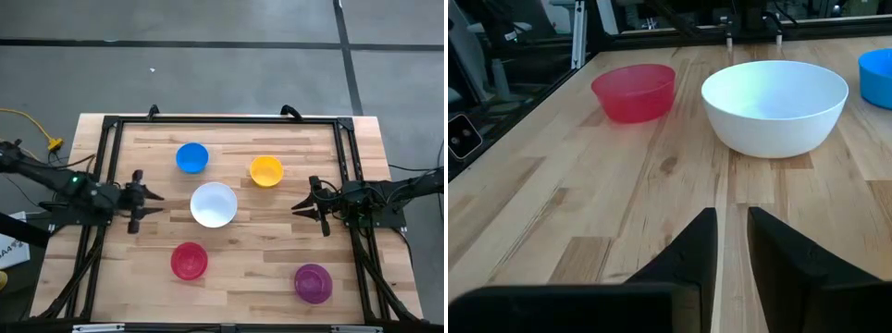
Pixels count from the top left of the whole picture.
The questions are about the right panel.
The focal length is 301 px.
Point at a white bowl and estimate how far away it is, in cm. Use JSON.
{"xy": [776, 105], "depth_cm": 40.3}
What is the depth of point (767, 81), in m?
0.40
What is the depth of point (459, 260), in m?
0.25
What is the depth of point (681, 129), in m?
0.40
